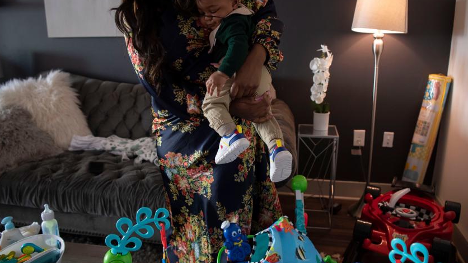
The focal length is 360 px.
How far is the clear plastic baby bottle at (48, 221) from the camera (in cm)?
128.3
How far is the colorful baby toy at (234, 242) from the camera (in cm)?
85.4
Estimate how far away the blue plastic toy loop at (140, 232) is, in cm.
84.6
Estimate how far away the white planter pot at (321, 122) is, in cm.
232.6
